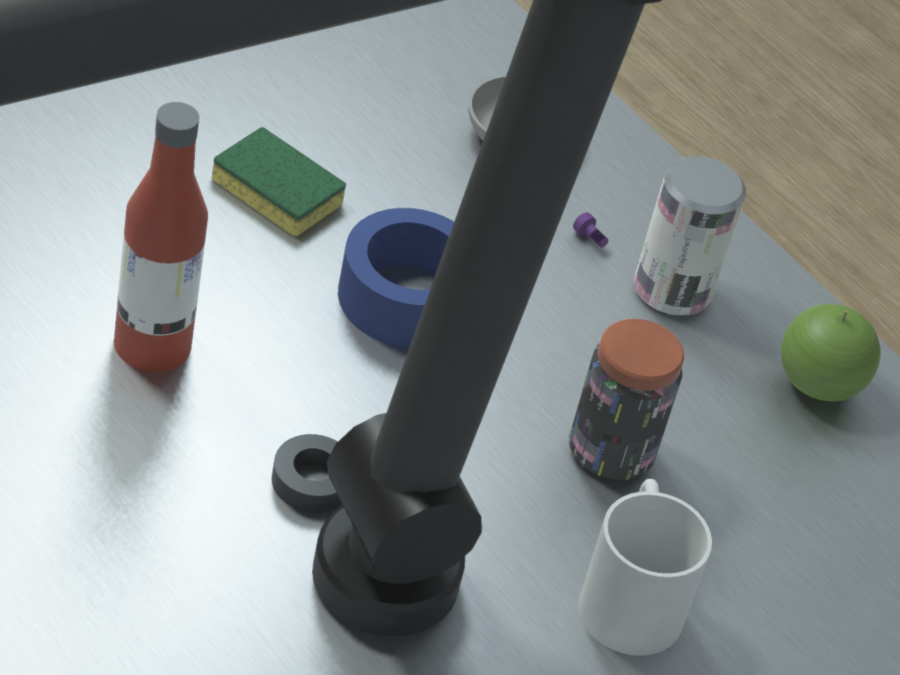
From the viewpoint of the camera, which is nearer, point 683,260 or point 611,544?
point 611,544

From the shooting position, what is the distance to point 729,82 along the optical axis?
11.323 feet

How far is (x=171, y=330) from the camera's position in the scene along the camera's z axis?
1.881 metres

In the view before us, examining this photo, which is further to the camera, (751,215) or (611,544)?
(751,215)

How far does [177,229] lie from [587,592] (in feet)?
1.288

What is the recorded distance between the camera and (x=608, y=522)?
5.813 ft

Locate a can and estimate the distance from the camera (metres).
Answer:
(689,235), 1.979 metres

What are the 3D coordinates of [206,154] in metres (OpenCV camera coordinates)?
(-0.203, -0.152, 2.091)

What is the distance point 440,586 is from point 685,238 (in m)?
0.387

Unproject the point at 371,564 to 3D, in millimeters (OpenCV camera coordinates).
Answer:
(-55, 158, 1750)

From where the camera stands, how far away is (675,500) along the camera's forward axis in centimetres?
178.1

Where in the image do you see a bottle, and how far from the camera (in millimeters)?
(163, 250), 1819 millimeters

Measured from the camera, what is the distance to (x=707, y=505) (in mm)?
1905

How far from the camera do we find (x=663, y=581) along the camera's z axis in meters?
1.733

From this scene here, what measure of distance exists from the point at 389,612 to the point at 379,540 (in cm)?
7.8

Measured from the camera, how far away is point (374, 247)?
2.001 metres

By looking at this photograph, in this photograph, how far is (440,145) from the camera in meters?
2.147

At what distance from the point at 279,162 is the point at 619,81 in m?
1.416
